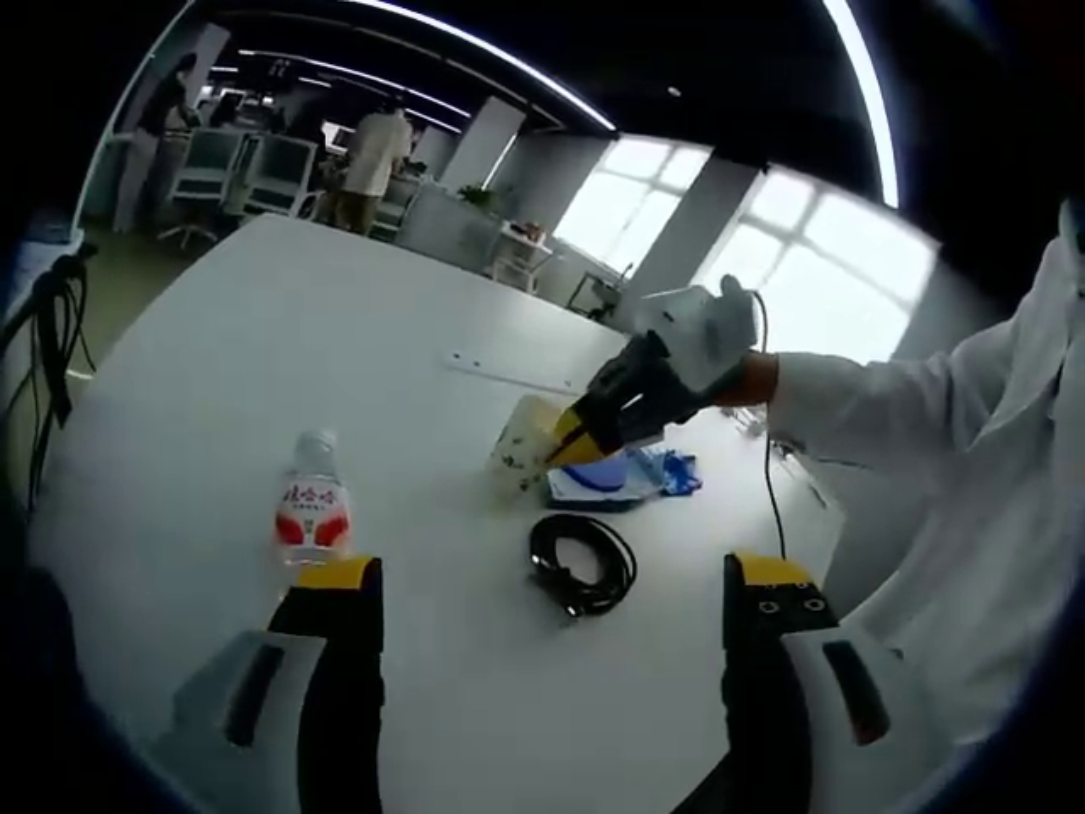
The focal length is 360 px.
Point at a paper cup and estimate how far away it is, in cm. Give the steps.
Position in the image: (517, 467)
Endpoints: (502, 494), (548, 401)
Size in the image = sqrt((548 - 502)**2 + (494 - 401)**2) = 104 px
Actual size ~ 9.6 cm
Depth = focal length * actual size / size in the image = 360 * 9.6 / 104 = 33.2 cm
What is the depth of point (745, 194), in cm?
238.7
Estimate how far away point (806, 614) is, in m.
0.06
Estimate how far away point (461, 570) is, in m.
0.25
